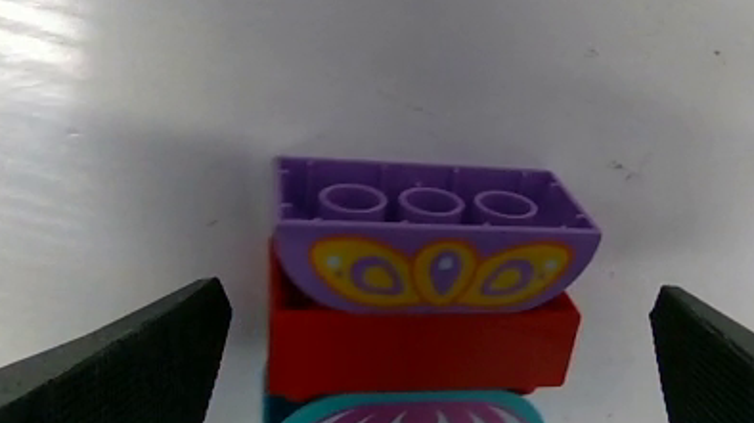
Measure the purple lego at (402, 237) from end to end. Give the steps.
Physical size ≈ 6.0 cm
Edges: (277, 232), (596, 246)
Size in pixels = sqrt((596 - 277)^2 + (246 - 232)^2) = 319 px
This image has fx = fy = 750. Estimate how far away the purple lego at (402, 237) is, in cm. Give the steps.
Distance = focal length * physical size / size in pixels = 750 * 6.0 / 319 = 14.1 cm
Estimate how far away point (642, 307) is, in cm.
20.0
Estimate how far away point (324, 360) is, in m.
0.14
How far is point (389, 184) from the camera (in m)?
0.16
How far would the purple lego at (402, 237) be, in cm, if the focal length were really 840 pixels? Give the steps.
Distance = focal length * physical size / size in pixels = 840 * 6.0 / 319 = 15.8 cm
